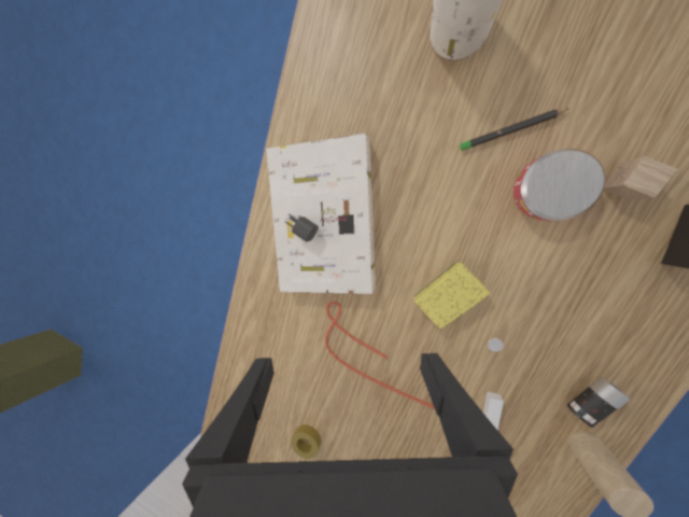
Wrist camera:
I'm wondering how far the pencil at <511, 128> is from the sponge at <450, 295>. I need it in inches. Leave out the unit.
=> 9
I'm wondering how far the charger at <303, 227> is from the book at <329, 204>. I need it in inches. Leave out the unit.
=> 2
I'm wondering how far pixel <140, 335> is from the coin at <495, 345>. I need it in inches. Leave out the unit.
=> 87
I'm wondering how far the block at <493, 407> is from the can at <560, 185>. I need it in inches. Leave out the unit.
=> 13
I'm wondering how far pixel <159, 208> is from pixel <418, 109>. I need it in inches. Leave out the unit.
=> 68
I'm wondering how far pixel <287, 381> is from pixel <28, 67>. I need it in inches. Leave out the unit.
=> 109
